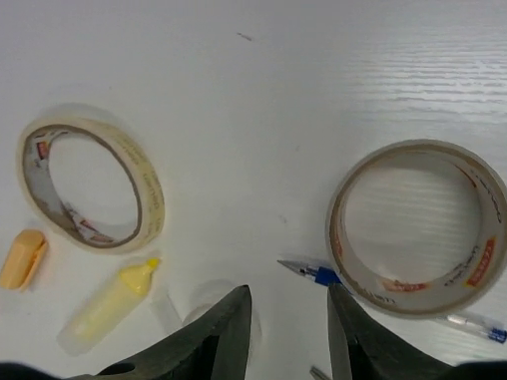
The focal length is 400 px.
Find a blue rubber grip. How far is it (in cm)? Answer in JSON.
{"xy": [325, 276], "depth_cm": 24.1}
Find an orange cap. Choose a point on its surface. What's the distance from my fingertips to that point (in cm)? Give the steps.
Where the fingertips would meet: pixel (288, 293), depth ≈ 14.9 cm
Orange cap: pixel (28, 248), depth ≈ 26.7 cm
Forward = object depth - fingertip depth = 26.7 - 14.9 = 11.8 cm
Right of the fingertips ≈ -18.2 cm
Down from the fingertips ≈ -1.5 cm
Straight-line distance = sqrt(forward^2 + right^2 + down^2) = sqrt(11.8^2 + (-18.2)^2 + (-1.5)^2) = 21.7 cm
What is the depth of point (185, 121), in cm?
24.6
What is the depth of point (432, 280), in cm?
23.1
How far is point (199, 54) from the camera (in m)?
0.24
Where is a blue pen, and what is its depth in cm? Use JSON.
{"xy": [472, 323], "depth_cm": 23.5}
